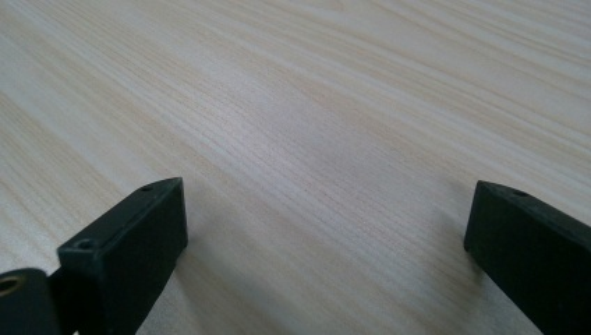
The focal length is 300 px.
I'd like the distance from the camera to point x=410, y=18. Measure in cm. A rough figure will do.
Approximately 15 centimetres.

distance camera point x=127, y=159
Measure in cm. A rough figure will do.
It's about 11 centimetres away.

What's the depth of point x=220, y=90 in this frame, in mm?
Looks like 128 millimetres.

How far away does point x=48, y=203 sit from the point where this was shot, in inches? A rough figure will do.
About 4 inches.

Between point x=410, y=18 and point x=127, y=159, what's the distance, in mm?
Best guess: 144 millimetres.

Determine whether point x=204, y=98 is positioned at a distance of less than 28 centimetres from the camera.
yes

